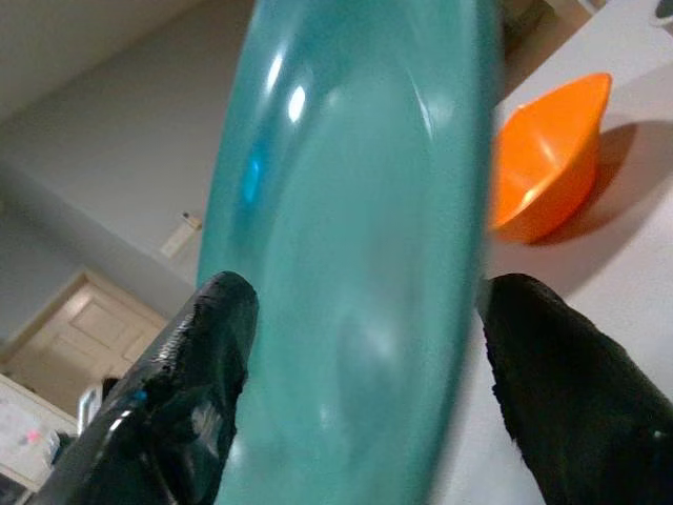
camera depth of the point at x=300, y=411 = 150 mm
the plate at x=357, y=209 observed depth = 138 mm
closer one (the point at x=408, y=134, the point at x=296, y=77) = The point at x=408, y=134
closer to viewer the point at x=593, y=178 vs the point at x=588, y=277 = The point at x=588, y=277
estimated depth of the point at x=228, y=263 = 218 mm
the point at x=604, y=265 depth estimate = 276 mm
